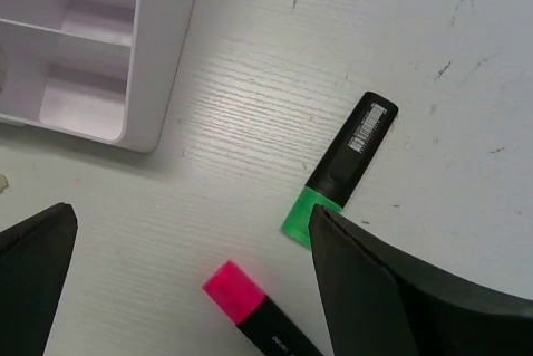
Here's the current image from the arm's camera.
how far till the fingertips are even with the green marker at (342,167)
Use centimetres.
Approximately 8.9cm.
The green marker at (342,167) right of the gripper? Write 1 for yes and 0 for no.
1
